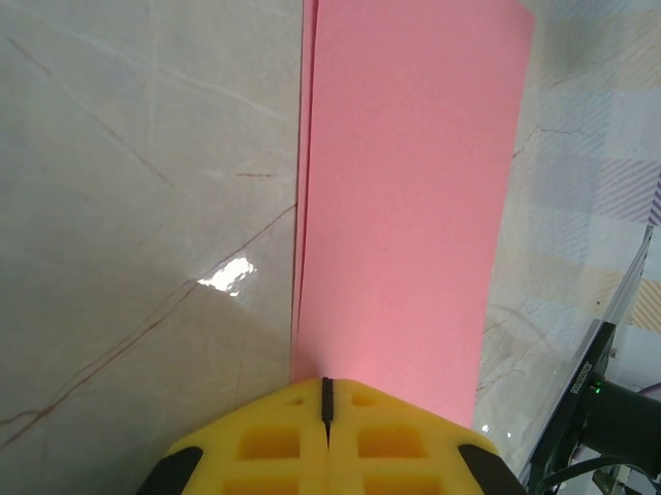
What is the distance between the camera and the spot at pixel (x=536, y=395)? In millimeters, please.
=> The spot at pixel (x=536, y=395) sits 268 mm from the camera.
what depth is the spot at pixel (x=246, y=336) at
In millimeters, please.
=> Relative to the camera, the spot at pixel (x=246, y=336) sits at a depth of 75 mm.
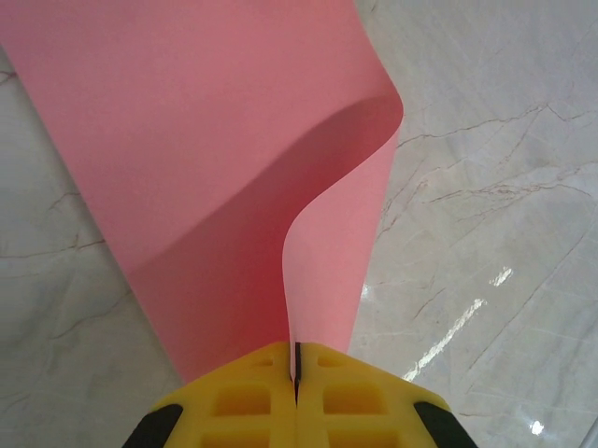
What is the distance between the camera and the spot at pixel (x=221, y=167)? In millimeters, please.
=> The spot at pixel (x=221, y=167) sits 99 mm from the camera.
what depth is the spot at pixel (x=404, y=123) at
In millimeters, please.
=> Relative to the camera, the spot at pixel (x=404, y=123) sits at a depth of 128 mm.
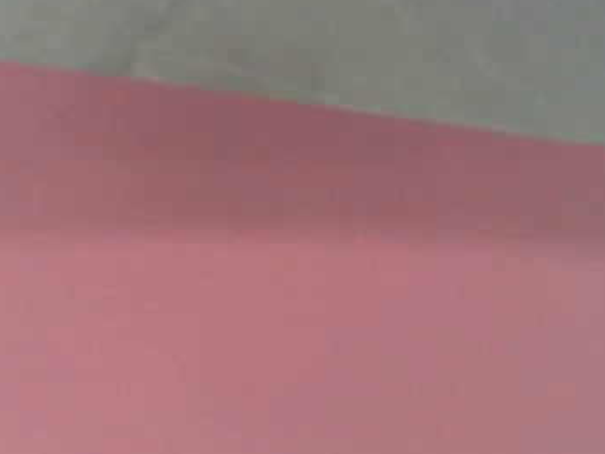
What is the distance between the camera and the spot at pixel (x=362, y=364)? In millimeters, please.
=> The spot at pixel (x=362, y=364) sits 150 mm from the camera.
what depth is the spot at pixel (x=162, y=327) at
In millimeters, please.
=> Relative to the camera, the spot at pixel (x=162, y=327) sits at a depth of 145 mm.
